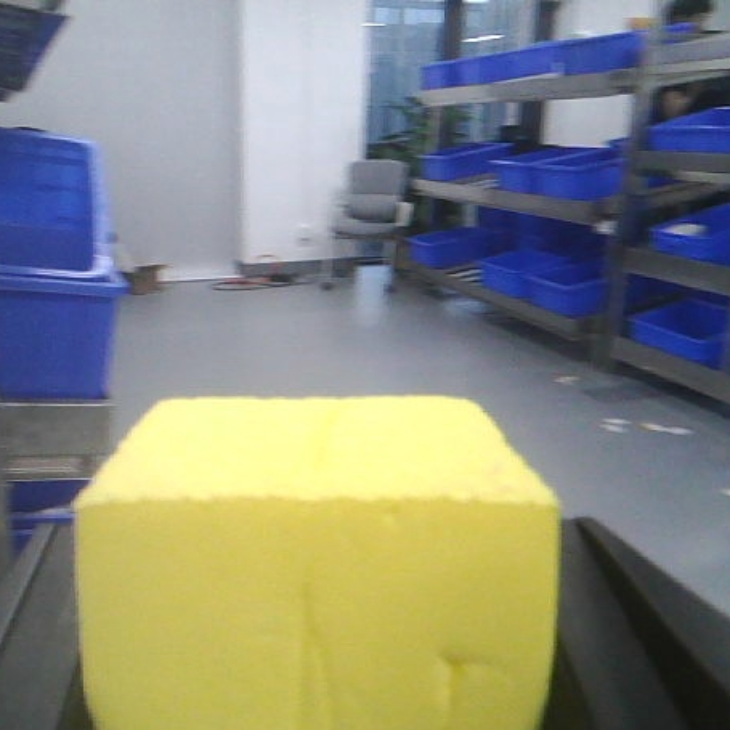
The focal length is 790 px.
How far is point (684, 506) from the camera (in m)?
2.34
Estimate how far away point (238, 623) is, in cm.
7.7
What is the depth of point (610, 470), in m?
2.56
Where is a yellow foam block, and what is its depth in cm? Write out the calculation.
Pixel: (315, 594)
Edge pixels: (77, 583), (557, 583)
Size in pixels = 557 - 77 = 480 px
True size ~ 4.8 cm
Depth = focal length * true size / size in pixels = 790 * 4.8 / 480 = 7.9 cm
